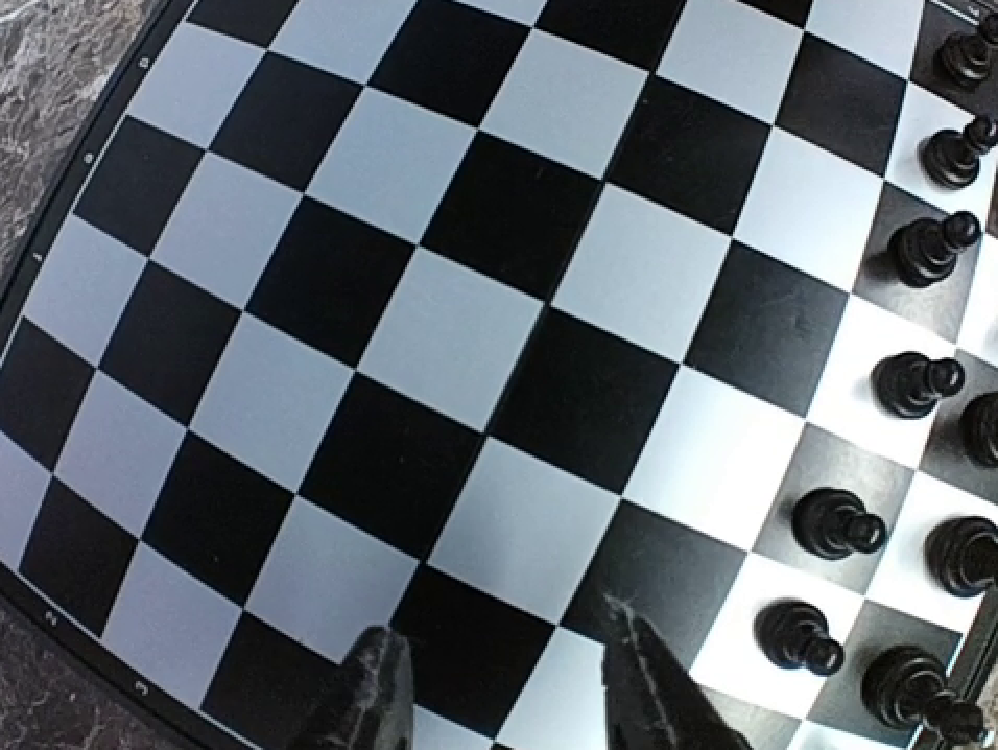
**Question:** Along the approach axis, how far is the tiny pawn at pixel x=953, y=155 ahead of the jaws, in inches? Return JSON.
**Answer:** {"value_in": 3.4}

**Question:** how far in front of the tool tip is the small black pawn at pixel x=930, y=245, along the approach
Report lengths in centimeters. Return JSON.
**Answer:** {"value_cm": 7.3}

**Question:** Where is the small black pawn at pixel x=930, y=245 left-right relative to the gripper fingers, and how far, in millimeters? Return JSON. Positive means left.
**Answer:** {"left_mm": -98}

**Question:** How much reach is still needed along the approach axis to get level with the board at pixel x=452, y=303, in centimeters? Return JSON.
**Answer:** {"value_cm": 8.1}

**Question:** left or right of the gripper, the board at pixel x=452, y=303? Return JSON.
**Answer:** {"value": "left"}

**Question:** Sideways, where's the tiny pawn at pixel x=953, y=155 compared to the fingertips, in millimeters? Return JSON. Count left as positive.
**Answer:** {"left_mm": -110}

